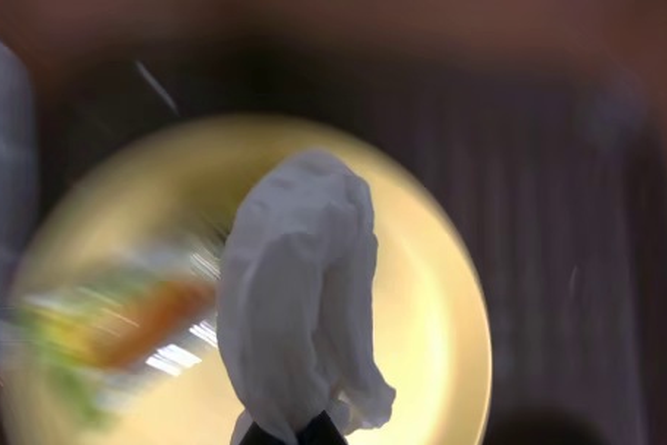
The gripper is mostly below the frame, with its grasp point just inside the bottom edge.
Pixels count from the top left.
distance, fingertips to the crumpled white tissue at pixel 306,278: 3.4 cm
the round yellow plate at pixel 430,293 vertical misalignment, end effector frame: 2.3 cm down
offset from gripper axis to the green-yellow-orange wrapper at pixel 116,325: 6.3 cm left / 2.6 cm down
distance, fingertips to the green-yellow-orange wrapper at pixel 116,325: 10.3 cm
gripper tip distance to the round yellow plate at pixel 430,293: 11.6 cm
